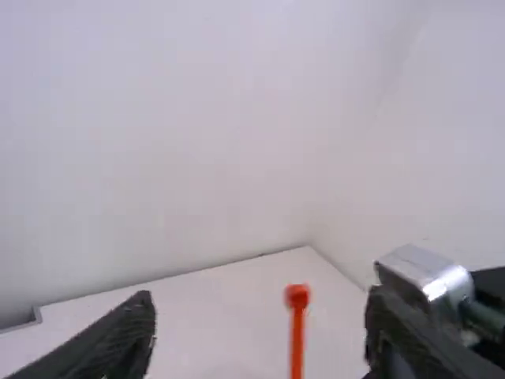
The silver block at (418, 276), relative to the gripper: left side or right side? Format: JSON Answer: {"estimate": "right"}
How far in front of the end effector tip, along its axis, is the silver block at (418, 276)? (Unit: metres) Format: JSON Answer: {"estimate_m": 0.042}
